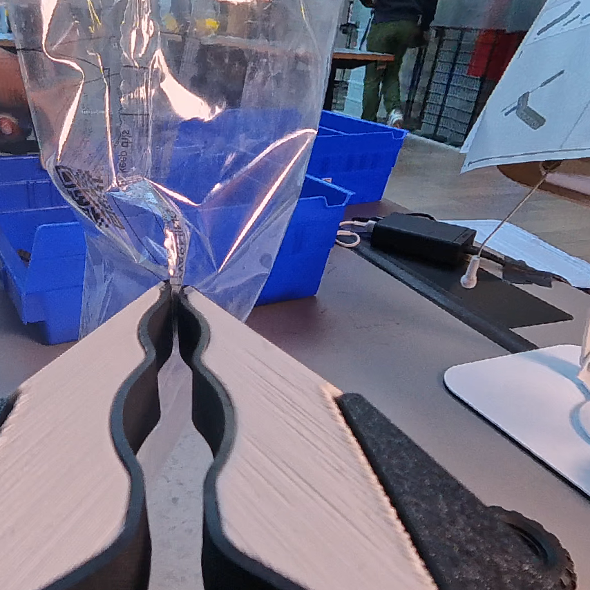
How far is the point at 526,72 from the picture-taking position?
1.435ft

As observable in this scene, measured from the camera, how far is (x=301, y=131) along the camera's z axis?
0.156 m

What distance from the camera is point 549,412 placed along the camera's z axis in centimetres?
42.5

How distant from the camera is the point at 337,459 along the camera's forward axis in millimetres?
85

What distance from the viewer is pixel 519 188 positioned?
4.273 m

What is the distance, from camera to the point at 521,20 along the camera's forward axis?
4873mm

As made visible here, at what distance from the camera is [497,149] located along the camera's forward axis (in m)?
0.419
